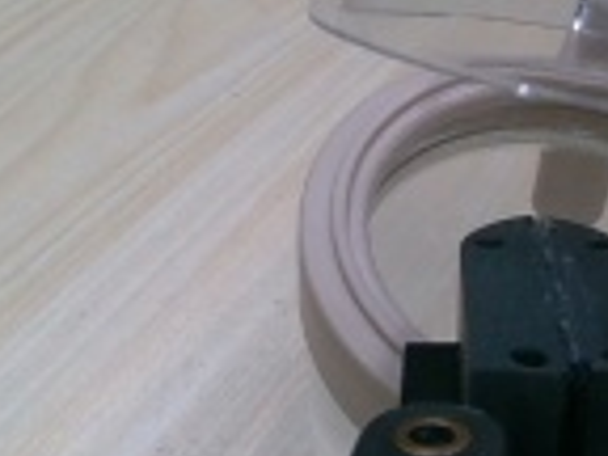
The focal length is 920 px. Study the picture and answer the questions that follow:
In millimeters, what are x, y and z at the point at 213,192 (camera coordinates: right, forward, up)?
(-24, 267, 10)

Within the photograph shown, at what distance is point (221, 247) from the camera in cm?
25.4

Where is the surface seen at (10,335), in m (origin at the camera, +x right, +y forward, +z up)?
(-0.069, 0.236, -0.027)

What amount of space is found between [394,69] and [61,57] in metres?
0.104

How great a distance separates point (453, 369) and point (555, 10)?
0.041 metres

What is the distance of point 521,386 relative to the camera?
0.081 metres

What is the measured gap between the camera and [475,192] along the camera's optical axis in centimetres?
27.4

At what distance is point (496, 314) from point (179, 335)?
6.00 inches

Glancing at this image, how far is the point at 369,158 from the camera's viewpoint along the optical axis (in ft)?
0.444

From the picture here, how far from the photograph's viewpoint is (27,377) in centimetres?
22.8

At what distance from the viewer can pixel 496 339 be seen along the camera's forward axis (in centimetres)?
8.6

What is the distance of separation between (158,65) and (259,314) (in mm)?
106

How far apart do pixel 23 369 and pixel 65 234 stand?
43 mm

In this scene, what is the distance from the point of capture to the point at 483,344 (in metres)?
0.085

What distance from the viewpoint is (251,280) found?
246 mm

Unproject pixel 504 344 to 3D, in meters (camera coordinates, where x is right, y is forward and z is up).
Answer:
(0.019, 0.085, -0.011)

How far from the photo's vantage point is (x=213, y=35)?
316 mm
